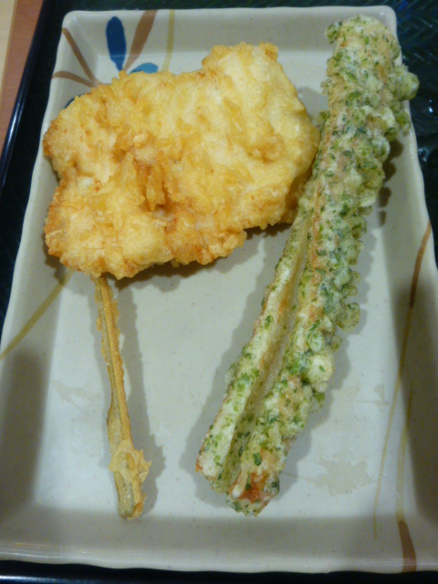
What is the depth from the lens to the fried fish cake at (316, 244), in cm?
14.6
